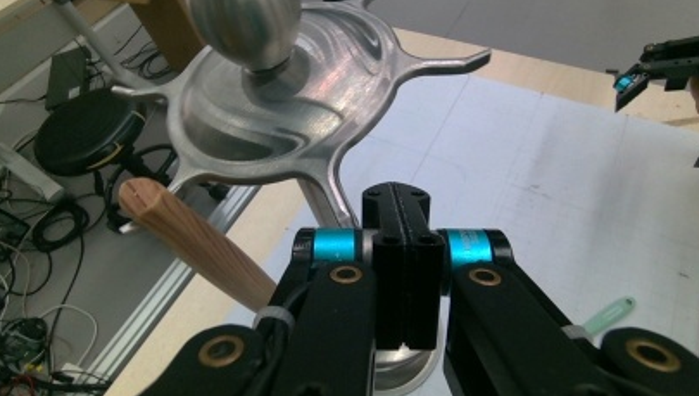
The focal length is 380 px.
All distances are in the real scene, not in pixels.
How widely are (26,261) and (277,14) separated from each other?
173.1 cm

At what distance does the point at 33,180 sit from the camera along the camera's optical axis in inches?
58.13

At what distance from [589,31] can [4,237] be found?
7.850ft

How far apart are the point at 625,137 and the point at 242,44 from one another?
623mm

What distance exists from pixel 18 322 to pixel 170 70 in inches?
47.09

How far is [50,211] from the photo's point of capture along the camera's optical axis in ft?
4.757

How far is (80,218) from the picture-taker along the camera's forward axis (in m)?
1.420

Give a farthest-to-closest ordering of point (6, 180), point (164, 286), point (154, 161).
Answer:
point (6, 180) → point (154, 161) → point (164, 286)

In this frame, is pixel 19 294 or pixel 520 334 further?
pixel 19 294

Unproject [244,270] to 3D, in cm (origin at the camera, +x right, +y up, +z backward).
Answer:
(-4.9, -3.4, -17.7)

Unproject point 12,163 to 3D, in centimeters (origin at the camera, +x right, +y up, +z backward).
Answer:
(-136.5, 14.0, -153.2)

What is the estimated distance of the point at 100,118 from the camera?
1047 millimetres

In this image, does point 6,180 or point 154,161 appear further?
point 6,180

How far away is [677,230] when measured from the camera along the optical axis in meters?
0.464

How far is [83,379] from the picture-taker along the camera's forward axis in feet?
3.628

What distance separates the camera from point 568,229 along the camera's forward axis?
0.486m

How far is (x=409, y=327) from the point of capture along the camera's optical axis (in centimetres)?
9.1
